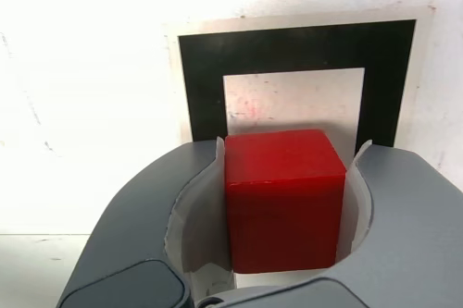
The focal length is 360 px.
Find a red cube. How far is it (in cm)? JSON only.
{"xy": [277, 193], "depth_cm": 11.6}
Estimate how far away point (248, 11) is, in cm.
14.7
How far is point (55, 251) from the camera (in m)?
0.229
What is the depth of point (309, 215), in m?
0.118
